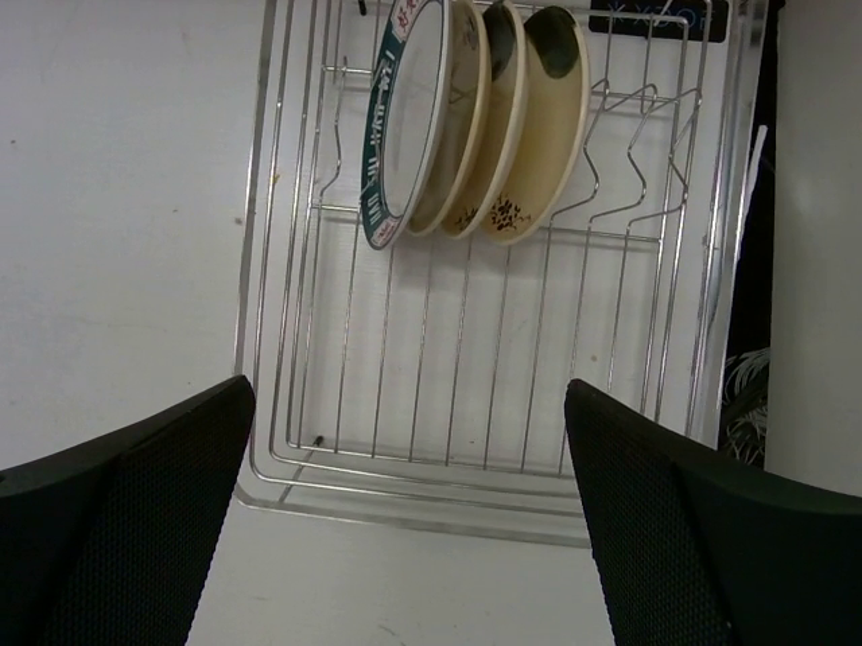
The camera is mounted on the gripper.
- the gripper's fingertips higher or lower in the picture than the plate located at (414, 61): lower
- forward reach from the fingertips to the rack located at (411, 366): 0.18 m
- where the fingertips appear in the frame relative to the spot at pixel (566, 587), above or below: above
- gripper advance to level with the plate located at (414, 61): 0.29 m
